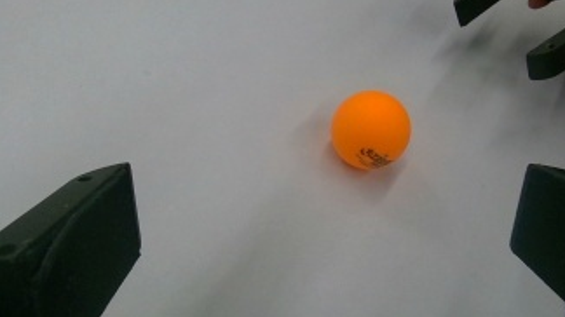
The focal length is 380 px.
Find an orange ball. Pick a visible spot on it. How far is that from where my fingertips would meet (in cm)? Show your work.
Where the fingertips would meet: pixel (318, 177), depth: about 11.2 cm
Orange ball: pixel (370, 128), depth: about 17.9 cm
Ahead = object depth - fingertip depth = 17.9 - 11.2 = 6.7 cm
Right of the fingertips: about 3.1 cm
Down from the fingertips: about -2.2 cm
Straight-line distance = sqrt(ahead^2 + right^2 + down^2) = sqrt(6.7^2 + 3.1^2 + (-2.2)^2) = 7.7 cm
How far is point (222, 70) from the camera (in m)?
0.227
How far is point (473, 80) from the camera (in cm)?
27.3
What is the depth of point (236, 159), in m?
0.194
